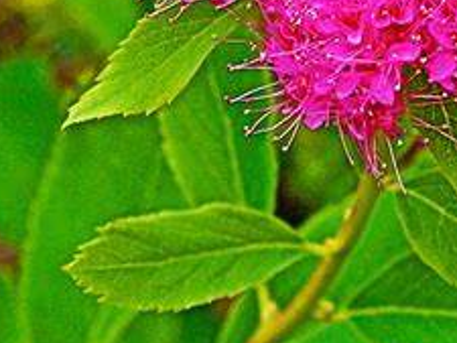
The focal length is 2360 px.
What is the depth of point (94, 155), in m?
0.226
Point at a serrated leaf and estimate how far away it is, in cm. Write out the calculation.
Location: (185, 256)
Edges: (70, 270), (303, 240)
Size in the image = sqrt((303 - 70)^2 + (270 - 240)^2) = 235 px
True size ≈ 1.9 cm
Distance from the camera = focal length * true size / size in the image = 2360 * 1.9 / 235 = 19.1 cm
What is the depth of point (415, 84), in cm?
17.4
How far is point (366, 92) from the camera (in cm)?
16.9
